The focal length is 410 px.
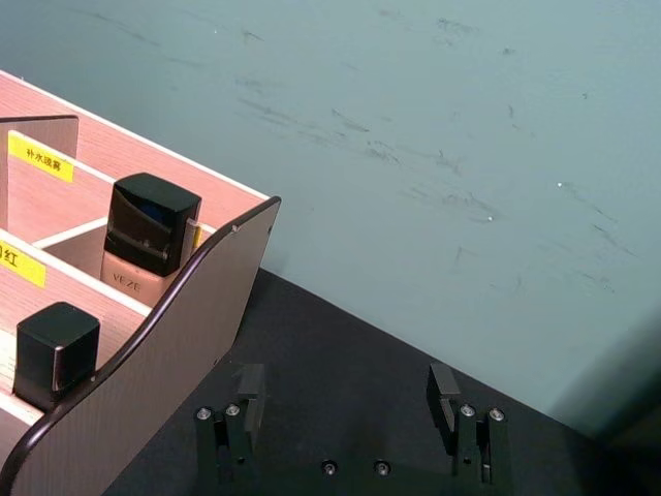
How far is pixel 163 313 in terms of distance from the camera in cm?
18.2

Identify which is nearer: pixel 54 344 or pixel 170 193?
pixel 54 344

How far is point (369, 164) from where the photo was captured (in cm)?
40.5

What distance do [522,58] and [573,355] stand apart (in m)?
0.298

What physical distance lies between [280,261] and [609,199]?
1.089ft

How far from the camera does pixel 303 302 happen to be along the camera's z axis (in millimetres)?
428

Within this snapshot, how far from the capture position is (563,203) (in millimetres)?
370

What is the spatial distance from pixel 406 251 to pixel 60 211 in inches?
12.05

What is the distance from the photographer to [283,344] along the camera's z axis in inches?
14.18

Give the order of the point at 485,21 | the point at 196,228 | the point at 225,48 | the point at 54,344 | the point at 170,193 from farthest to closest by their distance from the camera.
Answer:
the point at 225,48, the point at 485,21, the point at 196,228, the point at 170,193, the point at 54,344

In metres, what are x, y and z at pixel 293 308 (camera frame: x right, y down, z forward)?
(-0.034, 0.061, 0.413)

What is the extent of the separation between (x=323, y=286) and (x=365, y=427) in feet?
0.603

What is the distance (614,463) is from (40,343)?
505mm

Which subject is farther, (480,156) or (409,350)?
(409,350)

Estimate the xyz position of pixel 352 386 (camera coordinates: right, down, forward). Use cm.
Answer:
(2.1, 11.8, 34.6)

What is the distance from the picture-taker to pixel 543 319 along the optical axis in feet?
1.360

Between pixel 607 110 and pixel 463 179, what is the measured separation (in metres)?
0.126

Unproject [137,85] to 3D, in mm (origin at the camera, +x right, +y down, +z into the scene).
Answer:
(-209, -180, 445)

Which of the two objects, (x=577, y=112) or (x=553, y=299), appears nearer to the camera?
(x=577, y=112)

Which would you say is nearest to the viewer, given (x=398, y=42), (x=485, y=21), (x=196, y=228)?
(x=196, y=228)

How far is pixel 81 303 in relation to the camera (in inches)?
7.62

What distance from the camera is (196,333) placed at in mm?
236

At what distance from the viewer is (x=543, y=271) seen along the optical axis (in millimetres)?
397
